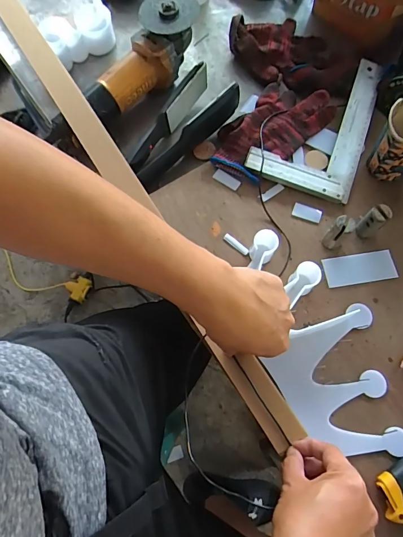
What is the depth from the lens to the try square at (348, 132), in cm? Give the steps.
Opposite edges: (362, 59), (320, 198)
Physical size parallel to the image plane ≈ 21.7 cm
Size in the image = √((362 - 320)² + (198 - 59)²) = 145 px
Focal length ≈ 360 px
Distance = focal length · physical size / size in the image = 360 · 21.7 / 145 = 53.9 cm
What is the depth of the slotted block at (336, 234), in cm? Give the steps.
Opposite edges: (350, 217), (326, 249)
Physical size parallel to the image plane ≈ 5.1 cm
Size in the image = √((350 - 326)² + (249 - 217)²) = 40 px
Distance = focal length · physical size / size in the image = 360 · 5.1 / 40 = 45.9 cm
